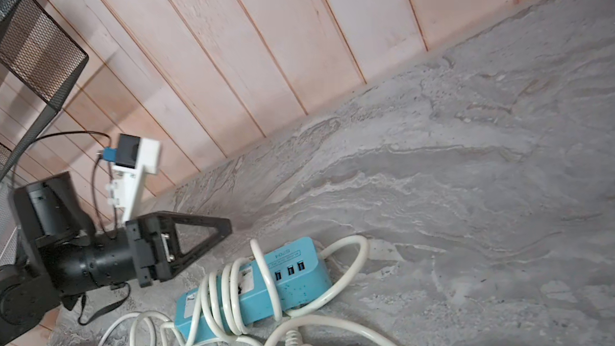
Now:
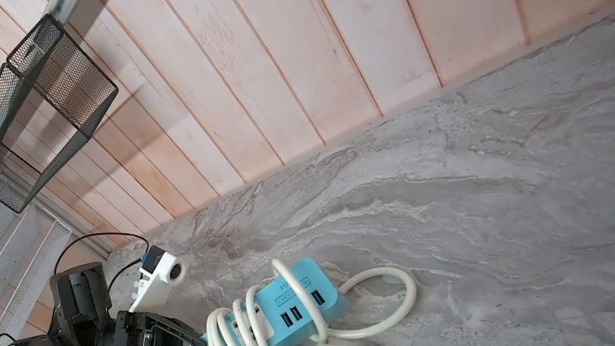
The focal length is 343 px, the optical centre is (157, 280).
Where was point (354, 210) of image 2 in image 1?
[337, 184]
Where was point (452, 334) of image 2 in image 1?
[436, 311]
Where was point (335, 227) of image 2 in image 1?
[318, 202]
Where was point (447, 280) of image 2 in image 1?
[431, 255]
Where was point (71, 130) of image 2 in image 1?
[41, 103]
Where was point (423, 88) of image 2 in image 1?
[408, 53]
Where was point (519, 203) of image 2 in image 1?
[506, 172]
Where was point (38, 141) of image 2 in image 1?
[6, 116]
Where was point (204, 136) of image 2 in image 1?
[183, 108]
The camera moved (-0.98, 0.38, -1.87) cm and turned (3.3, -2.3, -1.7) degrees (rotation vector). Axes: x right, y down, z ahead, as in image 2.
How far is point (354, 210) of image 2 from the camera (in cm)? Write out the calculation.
Match in image 1: (337, 184)
Lens distortion: small, but non-square pixels can throw off triangulation
Estimated depth ≈ 39.7 cm
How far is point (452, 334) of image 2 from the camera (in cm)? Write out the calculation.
Match in image 1: (436, 311)
Lens distortion: small
With the camera's turn undone = (436, 311) rotated by (-3.3, 2.3, 1.7) degrees = (461, 341)
Disparity in x = 461 - 452 = 9 px, too small to triangulate
Estimated depth ≈ 26.6 cm
